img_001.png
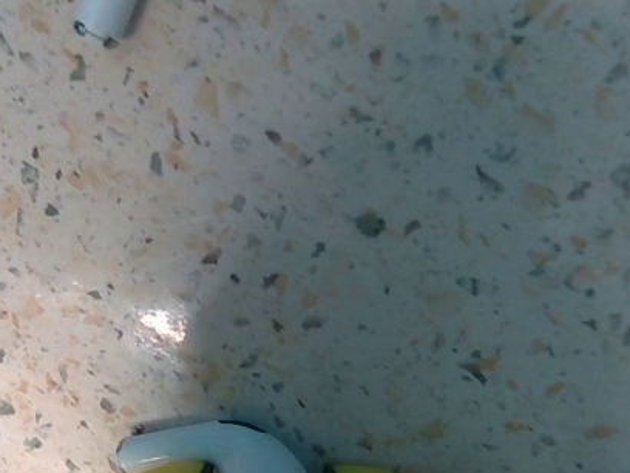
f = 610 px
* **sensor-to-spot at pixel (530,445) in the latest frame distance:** 3 inches
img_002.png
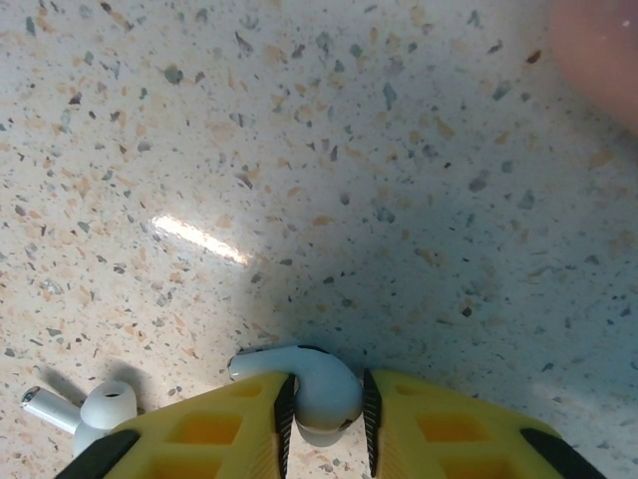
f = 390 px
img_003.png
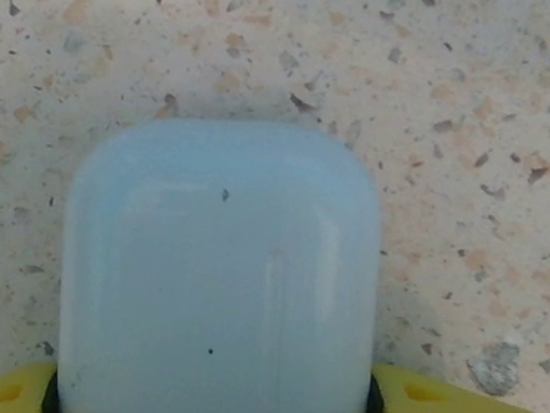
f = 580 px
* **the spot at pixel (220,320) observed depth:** 3 inches
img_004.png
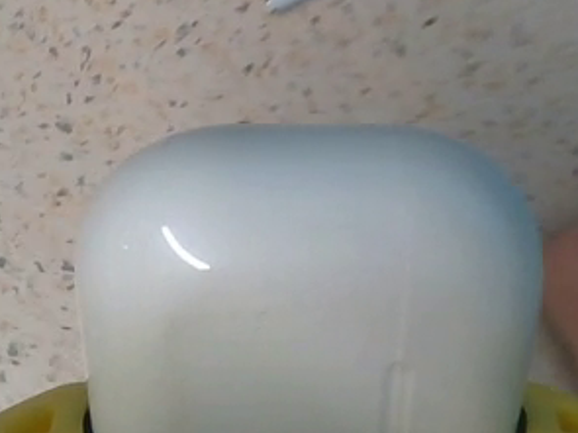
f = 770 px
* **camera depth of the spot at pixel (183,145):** 3 inches
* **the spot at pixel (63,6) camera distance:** 8 inches
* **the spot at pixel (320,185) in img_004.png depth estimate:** 3 inches
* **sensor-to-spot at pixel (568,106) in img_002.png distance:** 3 inches
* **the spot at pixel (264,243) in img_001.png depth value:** 3 inches
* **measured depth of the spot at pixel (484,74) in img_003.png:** 4 inches
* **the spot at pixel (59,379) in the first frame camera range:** 4 inches
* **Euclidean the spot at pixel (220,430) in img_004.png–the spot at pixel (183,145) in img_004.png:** 1 inch
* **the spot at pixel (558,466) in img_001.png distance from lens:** 3 inches
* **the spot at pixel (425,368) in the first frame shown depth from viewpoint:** 3 inches
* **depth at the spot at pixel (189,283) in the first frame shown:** 3 inches
